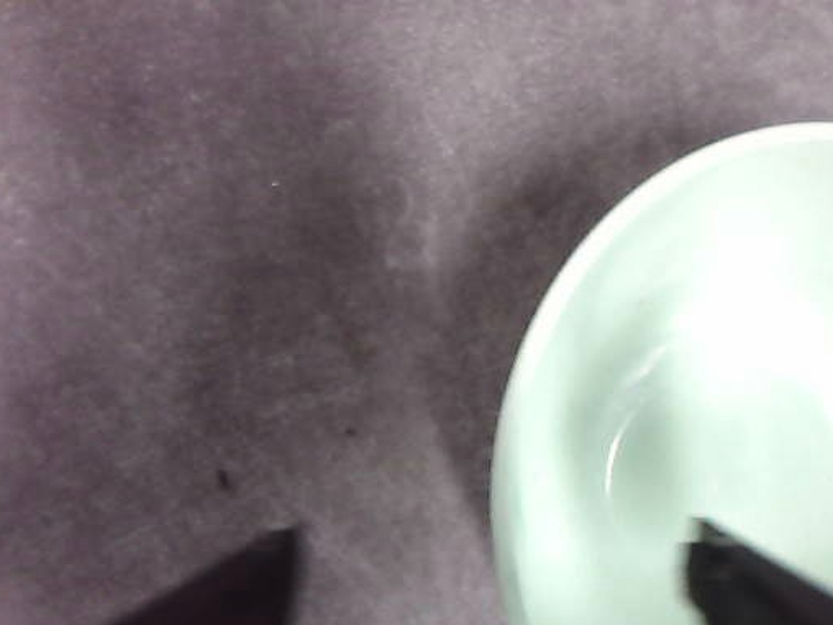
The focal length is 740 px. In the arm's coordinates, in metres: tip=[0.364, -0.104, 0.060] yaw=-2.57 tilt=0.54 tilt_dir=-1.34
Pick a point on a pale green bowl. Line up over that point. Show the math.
Pale green bowl: at (764, 353)
Where the gripper would land: (499, 573)
Error right in the picture ≈ 0.077 m
Error up in the picture ≈ 0.048 m
Picture right, in the arm's axes = (cos(yaw), sin(yaw)) = (cos(-2.57), sin(-2.57)) = (-0.841, -0.541)
Picture up, in the arm's axes = (-sin(yaw), cos(yaw)) = (0.541, -0.841)
Move = error right × picture right + error up × picture up = 0.077 × (-0.841, -0.541) + 0.048 × (0.541, -0.841) = (-0.039, -0.082) m
Target = tip + move = (0.364, -0.104) + (-0.039, -0.082) = (0.325, -0.186) m
Length of the move = √((-0.039)² + (-0.082)²) = 0.091 m
Lined up to begin with (within 0.02 m)? 0.091 ≥ 0.02, so no
